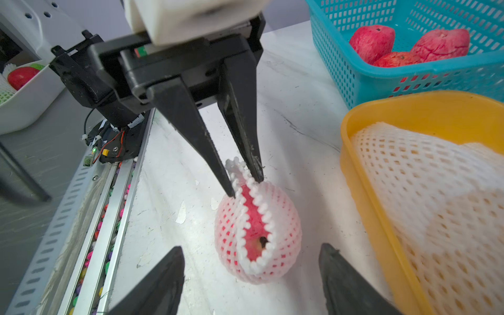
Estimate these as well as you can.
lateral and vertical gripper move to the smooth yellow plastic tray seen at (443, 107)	22.4 cm to the right, 4.1 cm up
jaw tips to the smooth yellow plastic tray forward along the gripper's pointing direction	14.4 cm
